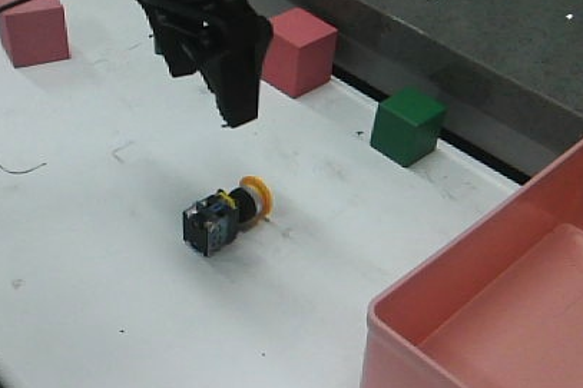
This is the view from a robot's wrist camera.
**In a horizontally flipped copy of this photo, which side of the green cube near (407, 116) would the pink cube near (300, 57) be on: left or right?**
Right

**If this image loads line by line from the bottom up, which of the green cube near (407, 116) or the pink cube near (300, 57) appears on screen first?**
The green cube

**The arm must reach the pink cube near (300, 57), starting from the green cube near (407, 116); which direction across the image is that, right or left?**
Left

